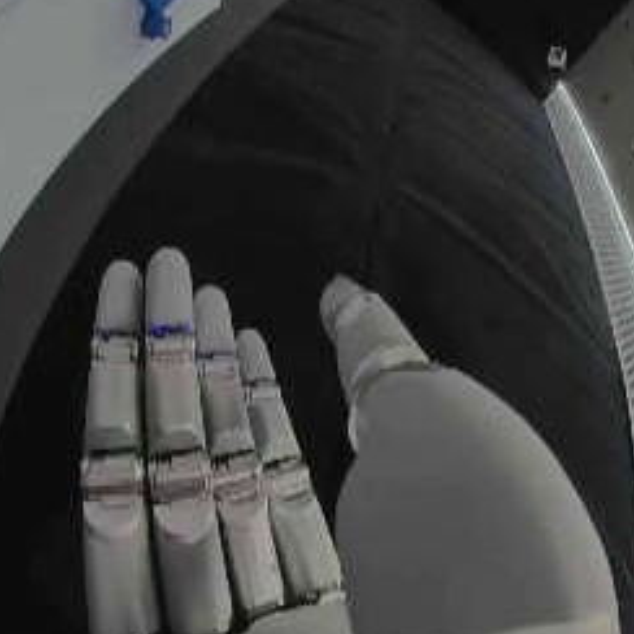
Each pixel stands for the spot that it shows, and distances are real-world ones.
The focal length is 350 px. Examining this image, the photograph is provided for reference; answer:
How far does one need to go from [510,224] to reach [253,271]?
115.3 centimetres

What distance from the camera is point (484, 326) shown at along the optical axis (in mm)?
1008

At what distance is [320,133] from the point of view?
107.1 cm

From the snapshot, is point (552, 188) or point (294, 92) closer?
point (294, 92)

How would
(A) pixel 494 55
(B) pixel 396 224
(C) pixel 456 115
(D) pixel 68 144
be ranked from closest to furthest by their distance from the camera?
(D) pixel 68 144, (B) pixel 396 224, (C) pixel 456 115, (A) pixel 494 55

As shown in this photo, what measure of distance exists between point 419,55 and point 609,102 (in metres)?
1.543

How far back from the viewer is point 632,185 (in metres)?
1.566

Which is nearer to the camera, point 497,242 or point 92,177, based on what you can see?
point 92,177

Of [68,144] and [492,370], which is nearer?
[68,144]

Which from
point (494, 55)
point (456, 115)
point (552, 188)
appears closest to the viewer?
point (456, 115)

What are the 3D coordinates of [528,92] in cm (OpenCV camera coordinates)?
(185.2, -173.2, 264.8)

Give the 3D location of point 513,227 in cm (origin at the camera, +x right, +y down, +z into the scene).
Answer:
(83.4, -33.9, 136.0)

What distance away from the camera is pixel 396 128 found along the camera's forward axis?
1.268m

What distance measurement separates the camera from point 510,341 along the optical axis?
103.6 centimetres

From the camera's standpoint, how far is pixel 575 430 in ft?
3.299

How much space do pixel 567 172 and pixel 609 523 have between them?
2172 millimetres

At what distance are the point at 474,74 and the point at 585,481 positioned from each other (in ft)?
6.891

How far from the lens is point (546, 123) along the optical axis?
8.197ft

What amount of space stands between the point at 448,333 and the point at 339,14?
1.442 metres

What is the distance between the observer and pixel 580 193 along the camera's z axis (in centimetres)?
204.5

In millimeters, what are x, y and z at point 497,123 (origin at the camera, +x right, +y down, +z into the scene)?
(1031, -961, 1820)

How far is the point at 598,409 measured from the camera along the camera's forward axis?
1.123 meters

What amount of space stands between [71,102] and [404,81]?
160.0cm
